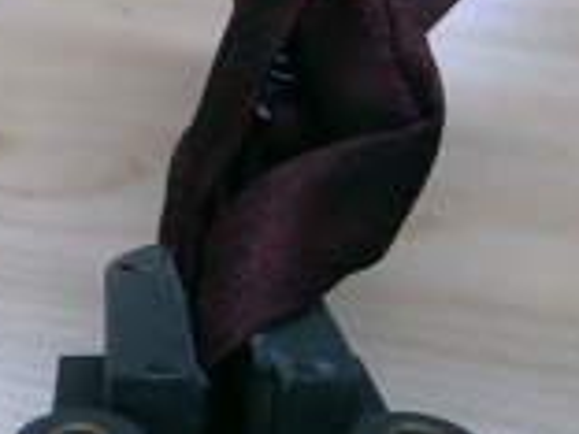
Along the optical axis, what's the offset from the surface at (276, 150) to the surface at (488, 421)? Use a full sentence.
Compared with the surface at (276, 150), the surface at (488, 421) is farther from the lens by 6.5 centimeters.
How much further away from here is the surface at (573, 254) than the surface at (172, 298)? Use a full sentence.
Taking the surface at (172, 298) as the reference, the surface at (573, 254) is farther away by 9.0 centimeters.
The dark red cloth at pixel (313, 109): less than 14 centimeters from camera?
Yep
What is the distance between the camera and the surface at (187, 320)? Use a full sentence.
The distance from the camera to the surface at (187, 320) is 9.0 centimeters.
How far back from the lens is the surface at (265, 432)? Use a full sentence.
Looking through the camera, the surface at (265, 432) is about 8.1 centimeters away.
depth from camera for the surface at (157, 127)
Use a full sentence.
The camera's distance to the surface at (157, 127) comes out to 18.7 centimeters.
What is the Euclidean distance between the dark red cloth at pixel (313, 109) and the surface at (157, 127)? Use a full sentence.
In the real scene, the dark red cloth at pixel (313, 109) and the surface at (157, 127) are separated by 9.7 centimeters, point to point.
